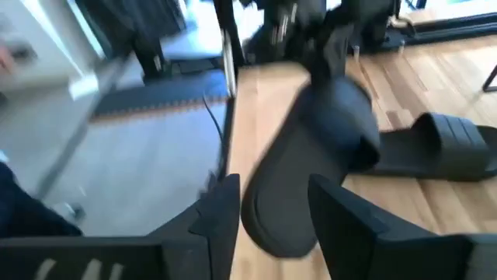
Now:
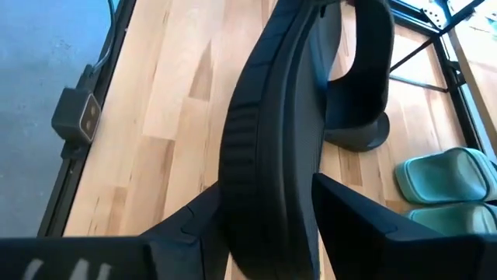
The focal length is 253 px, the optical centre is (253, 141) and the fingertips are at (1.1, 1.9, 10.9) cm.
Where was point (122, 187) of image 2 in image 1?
[246, 260]
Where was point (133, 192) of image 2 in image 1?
[256, 265]
